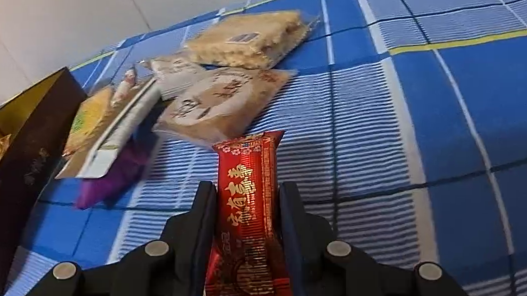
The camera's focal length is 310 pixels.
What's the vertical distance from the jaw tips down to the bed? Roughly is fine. approx. 1in
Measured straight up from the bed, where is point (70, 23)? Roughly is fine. approx. 3in
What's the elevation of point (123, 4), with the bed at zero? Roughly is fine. approx. 2in
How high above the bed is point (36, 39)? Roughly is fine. approx. 3in
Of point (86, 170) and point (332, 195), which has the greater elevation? point (86, 170)
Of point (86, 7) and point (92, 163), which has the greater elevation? point (86, 7)
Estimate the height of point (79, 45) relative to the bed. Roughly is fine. approx. 1in
